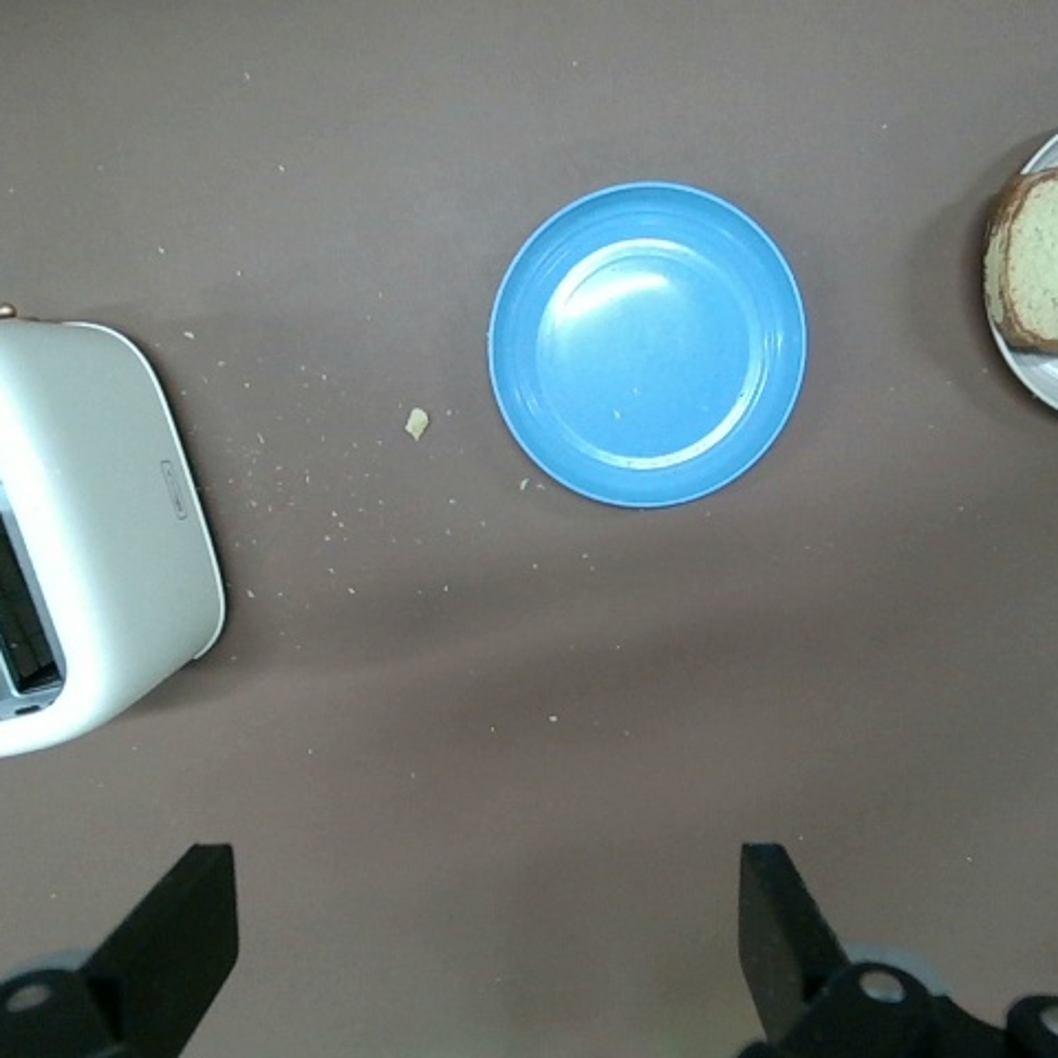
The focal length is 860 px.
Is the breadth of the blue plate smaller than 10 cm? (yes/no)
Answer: No.
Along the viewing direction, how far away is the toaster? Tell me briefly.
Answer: Depth: 41.1 cm.
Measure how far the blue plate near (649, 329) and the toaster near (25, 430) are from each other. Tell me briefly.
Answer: ~35.6 cm
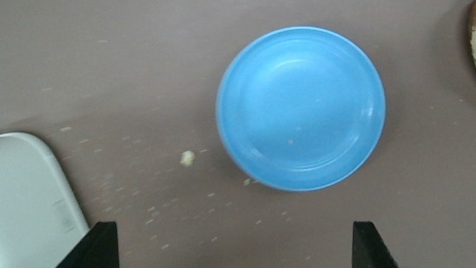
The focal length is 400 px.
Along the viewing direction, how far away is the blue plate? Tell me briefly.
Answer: Depth: 48.9 cm.
